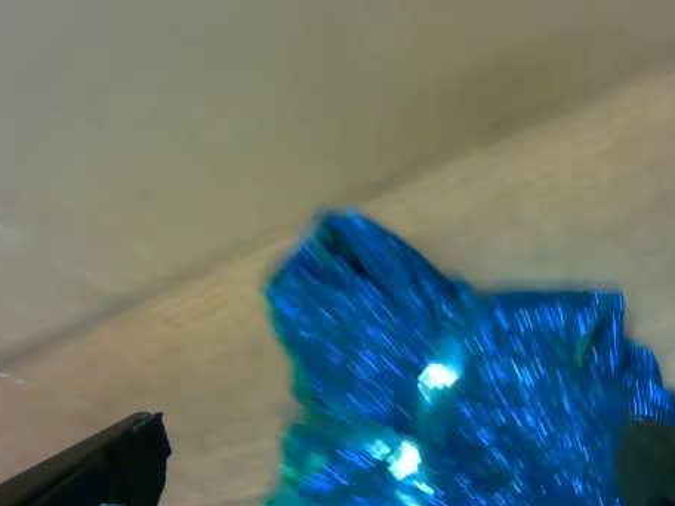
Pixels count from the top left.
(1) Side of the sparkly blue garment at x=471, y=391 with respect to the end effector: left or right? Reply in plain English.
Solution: Relative to the end effector, the sparkly blue garment at x=471, y=391 falls on the right.
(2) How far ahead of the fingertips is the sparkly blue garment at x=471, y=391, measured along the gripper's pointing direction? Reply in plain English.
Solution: The approach-axis offset between the TCP and the sparkly blue garment at x=471, y=391 is 71 millimeters.
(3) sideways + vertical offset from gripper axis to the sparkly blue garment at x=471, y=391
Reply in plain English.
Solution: The in-plane displacement from the gripper axis to the sparkly blue garment at x=471, y=391 amounts to 30 millimeters to the right and 46 millimeters down.
